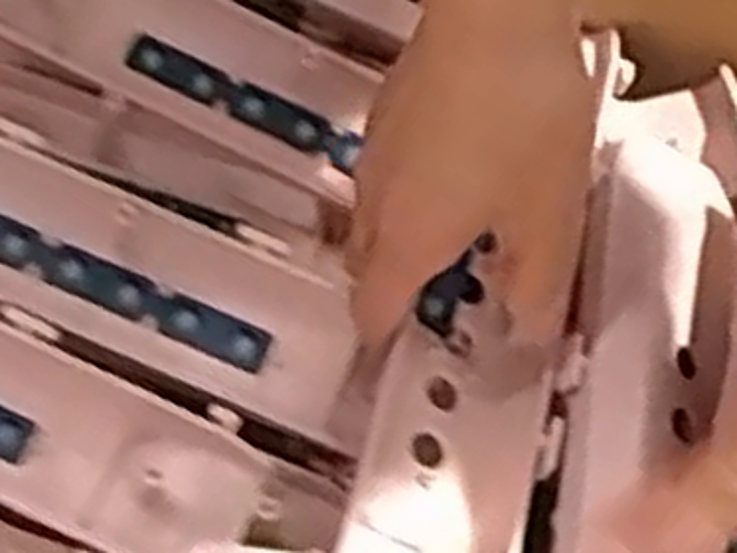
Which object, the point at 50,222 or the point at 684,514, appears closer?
the point at 684,514

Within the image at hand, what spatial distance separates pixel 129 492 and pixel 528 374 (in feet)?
0.46

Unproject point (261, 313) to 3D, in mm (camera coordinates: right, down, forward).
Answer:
(-37, 13, 507)

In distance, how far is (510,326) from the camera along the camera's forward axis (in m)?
0.51

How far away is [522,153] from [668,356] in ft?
0.34

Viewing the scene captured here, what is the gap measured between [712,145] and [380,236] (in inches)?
6.68

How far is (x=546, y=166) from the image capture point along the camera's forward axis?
0.42 metres

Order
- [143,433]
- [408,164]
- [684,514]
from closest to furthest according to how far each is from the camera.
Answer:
[684,514]
[408,164]
[143,433]

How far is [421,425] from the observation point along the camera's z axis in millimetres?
478

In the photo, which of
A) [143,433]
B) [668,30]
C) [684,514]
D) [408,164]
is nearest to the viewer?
[684,514]

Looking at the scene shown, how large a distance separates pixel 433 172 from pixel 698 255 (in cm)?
12.9

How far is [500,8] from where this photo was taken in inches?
15.22

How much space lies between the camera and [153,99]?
54.9 centimetres

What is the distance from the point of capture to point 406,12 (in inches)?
22.89

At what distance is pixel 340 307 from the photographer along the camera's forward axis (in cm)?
51.2

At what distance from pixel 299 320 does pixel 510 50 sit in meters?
0.15

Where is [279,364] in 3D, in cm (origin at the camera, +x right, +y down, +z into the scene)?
(-3.1, 3.1, 50.3)

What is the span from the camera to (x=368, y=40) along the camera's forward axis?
0.60 m

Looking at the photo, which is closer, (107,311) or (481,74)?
(481,74)

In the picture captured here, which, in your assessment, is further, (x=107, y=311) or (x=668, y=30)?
(x=668, y=30)

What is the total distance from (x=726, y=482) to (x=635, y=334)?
0.11 meters

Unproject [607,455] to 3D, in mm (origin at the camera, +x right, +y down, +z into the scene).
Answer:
(74, 56, 466)

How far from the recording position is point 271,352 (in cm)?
50.4
